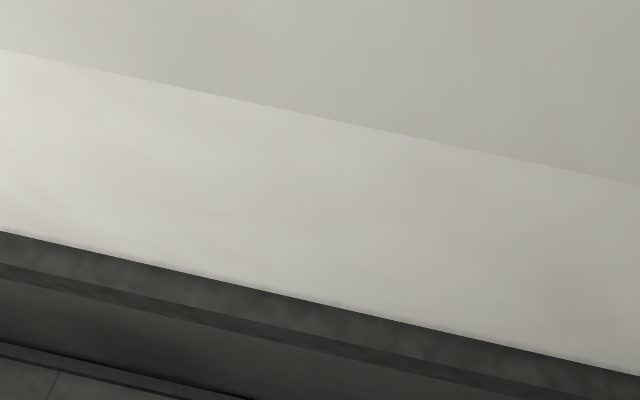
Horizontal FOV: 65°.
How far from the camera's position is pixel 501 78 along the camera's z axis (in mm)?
328

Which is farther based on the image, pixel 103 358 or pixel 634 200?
pixel 103 358

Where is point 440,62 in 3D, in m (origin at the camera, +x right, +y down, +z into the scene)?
(0.079, -0.090, 0.328)

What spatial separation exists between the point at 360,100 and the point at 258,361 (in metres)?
1.45

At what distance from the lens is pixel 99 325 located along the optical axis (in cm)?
169.6

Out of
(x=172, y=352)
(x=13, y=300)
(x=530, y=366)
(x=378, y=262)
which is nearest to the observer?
(x=378, y=262)

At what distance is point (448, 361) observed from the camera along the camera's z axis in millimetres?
1046

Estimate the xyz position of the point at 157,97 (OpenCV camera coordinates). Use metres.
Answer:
(-0.198, -0.125, 0.609)

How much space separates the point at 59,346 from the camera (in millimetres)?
2193

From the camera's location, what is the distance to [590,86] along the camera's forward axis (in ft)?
1.05

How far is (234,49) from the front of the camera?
35.5 cm

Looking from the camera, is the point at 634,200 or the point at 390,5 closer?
the point at 390,5

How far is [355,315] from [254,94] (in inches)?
30.61

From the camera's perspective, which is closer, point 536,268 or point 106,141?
point 106,141

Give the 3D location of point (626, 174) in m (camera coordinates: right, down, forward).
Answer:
(0.234, -0.019, 0.380)

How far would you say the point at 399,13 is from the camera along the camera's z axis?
0.30m

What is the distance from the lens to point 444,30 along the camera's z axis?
30.7 cm

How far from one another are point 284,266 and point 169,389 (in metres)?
1.59

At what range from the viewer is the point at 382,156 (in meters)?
0.62

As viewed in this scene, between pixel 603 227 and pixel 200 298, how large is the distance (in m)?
0.78

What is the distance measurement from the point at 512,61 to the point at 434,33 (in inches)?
2.10

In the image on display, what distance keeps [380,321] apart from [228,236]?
1.307 feet

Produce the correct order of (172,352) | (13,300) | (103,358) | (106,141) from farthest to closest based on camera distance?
(103,358) → (172,352) → (13,300) → (106,141)
